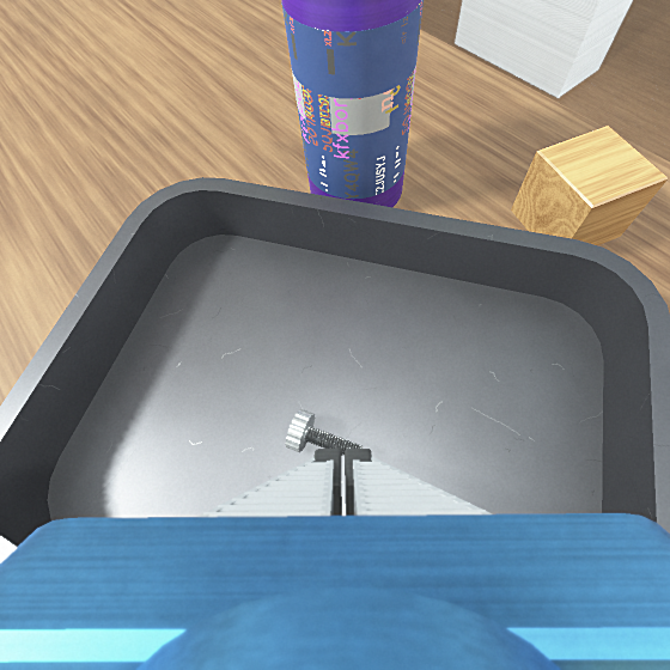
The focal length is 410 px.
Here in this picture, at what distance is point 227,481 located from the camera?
0.146m

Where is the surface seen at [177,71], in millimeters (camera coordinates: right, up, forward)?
(-103, 173, 269)

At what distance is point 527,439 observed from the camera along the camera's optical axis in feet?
0.480

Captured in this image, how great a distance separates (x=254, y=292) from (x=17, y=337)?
0.352 feet

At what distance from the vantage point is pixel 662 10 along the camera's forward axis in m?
1.494

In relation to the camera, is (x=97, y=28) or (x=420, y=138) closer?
(x=420, y=138)

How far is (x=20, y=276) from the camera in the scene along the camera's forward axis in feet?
0.651

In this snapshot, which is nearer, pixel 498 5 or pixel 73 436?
pixel 73 436

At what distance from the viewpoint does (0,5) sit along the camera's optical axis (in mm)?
326

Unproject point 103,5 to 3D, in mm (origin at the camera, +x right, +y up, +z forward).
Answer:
(-178, 253, 316)

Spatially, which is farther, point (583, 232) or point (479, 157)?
point (479, 157)

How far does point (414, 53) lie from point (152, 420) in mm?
165

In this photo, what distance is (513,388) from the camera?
155mm

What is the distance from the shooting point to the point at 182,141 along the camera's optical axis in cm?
23.7

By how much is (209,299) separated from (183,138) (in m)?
0.118

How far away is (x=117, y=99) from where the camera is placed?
25.9 centimetres

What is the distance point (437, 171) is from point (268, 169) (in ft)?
0.293
